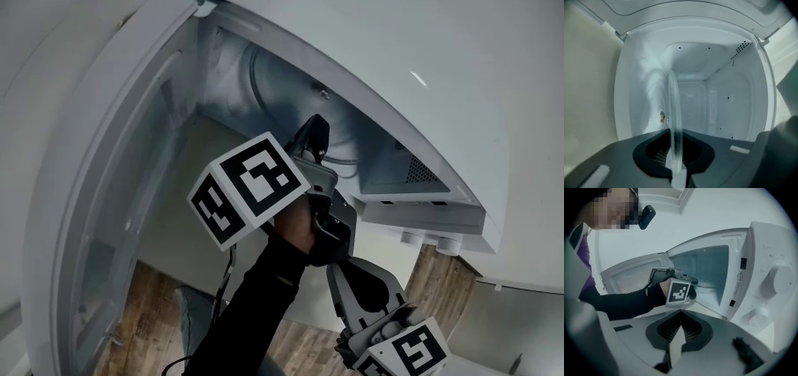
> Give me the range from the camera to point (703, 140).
Estimated at 6.5 cm.
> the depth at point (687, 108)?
31.3 cm, roughly.
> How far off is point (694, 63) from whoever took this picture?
Looks like 19.2 cm.
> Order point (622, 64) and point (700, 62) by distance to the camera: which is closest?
I'd say point (622, 64).
